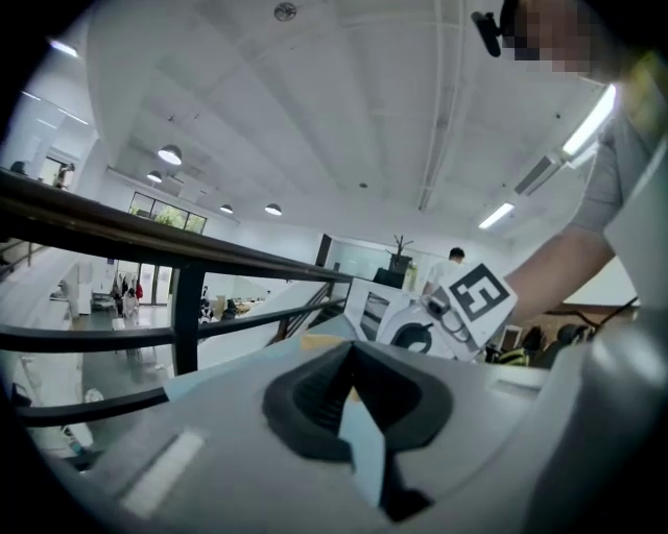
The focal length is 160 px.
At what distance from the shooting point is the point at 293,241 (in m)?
5.686

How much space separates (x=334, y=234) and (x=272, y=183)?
2.998 m

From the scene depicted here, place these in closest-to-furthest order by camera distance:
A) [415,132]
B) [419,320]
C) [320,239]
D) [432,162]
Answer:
1. [419,320]
2. [415,132]
3. [432,162]
4. [320,239]

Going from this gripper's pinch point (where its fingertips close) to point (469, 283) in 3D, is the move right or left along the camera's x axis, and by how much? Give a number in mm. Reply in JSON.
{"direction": "right", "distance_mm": 139}

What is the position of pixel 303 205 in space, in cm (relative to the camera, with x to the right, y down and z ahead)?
(-147.7, -217.6, 565.0)

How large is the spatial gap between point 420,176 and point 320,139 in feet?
8.009

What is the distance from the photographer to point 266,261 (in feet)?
1.455

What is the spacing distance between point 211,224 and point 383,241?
7031 mm

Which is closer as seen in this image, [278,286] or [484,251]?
[484,251]

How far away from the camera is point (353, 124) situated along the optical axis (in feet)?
7.816

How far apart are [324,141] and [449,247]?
4.262 meters

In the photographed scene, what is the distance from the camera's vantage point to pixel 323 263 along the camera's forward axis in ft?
20.767

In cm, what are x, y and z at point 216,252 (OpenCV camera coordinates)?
(-27.3, -2.3, 28.8)

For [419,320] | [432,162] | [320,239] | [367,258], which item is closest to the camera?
[419,320]

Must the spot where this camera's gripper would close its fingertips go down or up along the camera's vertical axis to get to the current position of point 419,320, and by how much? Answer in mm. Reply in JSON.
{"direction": "down", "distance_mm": 24}

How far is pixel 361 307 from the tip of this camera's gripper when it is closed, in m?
0.689

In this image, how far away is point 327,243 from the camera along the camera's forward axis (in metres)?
6.226

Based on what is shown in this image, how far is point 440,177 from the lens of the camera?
2.728m

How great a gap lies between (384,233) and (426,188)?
5.879 ft

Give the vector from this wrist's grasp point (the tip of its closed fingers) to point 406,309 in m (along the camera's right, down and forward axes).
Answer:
(0.087, 0.015, 0.110)

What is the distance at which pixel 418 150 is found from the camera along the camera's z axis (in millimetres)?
2524

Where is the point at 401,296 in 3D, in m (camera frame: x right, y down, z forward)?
(0.157, 0.089, 0.400)

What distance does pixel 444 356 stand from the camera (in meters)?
0.153

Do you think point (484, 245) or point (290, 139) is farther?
point (484, 245)

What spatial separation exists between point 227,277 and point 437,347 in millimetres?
8983

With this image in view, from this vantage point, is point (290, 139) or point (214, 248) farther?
point (290, 139)

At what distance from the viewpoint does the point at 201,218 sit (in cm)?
517.1
